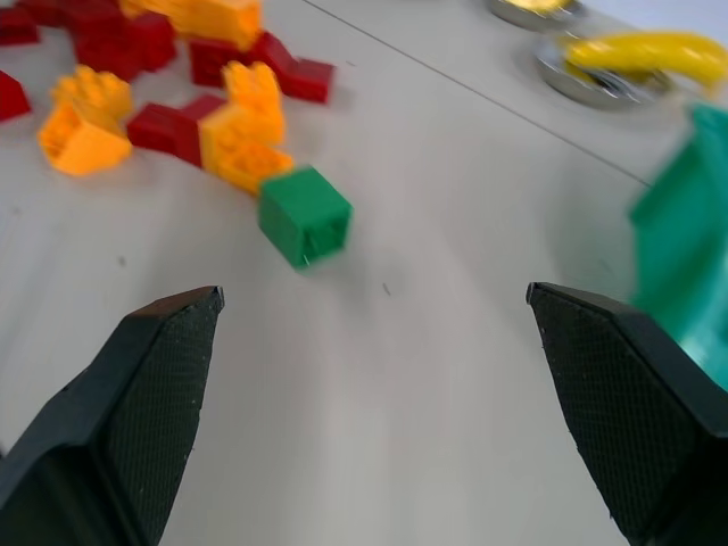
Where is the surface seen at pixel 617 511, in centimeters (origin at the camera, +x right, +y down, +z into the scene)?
(4.2, 3.9, 7.2)

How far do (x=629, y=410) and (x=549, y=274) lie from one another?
0.192 metres

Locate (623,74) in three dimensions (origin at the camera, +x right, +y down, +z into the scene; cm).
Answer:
(26.5, -19.6, 44.5)

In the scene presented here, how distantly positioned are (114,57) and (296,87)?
120 mm

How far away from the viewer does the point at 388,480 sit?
0.166 metres

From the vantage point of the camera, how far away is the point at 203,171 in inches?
10.47

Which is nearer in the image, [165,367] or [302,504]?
[165,367]

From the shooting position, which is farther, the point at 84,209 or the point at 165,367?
the point at 84,209

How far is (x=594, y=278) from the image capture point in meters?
0.251

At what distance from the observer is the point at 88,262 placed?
0.698 ft

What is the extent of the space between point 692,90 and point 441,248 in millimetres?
371

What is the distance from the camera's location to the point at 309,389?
187 mm

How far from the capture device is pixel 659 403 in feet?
0.206

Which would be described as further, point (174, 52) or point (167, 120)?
point (174, 52)

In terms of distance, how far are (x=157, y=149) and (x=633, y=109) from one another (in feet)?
1.300

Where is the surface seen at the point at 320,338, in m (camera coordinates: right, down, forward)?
(-0.017, 0.030, 0.204)

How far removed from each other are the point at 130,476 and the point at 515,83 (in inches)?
17.29

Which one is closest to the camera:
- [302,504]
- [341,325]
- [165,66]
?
[302,504]

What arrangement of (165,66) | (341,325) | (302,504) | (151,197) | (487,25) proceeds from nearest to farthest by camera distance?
(302,504), (341,325), (151,197), (165,66), (487,25)

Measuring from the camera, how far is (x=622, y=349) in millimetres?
70

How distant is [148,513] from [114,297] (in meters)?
0.160

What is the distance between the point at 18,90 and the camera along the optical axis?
0.258m

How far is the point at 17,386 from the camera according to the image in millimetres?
170
